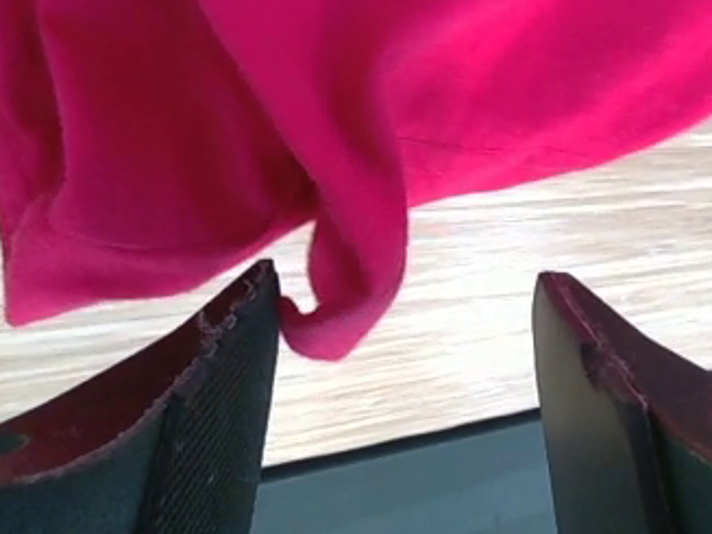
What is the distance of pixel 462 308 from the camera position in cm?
25.8

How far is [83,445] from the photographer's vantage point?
0.08m

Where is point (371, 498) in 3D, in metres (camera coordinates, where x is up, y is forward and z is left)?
(-0.080, 0.308, -0.006)

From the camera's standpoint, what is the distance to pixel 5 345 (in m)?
0.20

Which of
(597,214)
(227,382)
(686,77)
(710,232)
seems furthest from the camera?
(710,232)

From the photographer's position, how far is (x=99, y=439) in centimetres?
8.1

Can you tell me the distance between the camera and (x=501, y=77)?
0.17m

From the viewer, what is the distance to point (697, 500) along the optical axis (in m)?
0.06

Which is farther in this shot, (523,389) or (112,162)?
(523,389)

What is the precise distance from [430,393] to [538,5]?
15.2 centimetres

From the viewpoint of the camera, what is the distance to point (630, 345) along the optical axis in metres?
0.10

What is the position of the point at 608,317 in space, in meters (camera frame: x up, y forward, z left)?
(-0.007, 0.116, -0.035)

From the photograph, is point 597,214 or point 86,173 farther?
point 597,214

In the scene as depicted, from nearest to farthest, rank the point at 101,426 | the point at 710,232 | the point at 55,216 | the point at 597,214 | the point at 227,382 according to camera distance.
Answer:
the point at 101,426 < the point at 227,382 < the point at 55,216 < the point at 597,214 < the point at 710,232

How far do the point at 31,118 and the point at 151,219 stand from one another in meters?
0.03

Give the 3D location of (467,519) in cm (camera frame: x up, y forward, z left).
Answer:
(-9.9, 34.7, -4.5)

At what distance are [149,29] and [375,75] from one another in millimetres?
39

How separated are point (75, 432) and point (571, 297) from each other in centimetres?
7.3

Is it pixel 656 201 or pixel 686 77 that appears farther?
pixel 656 201

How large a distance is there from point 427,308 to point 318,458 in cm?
6.7

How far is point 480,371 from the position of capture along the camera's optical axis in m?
0.29

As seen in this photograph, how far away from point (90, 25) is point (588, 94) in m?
0.10

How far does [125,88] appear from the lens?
144 mm
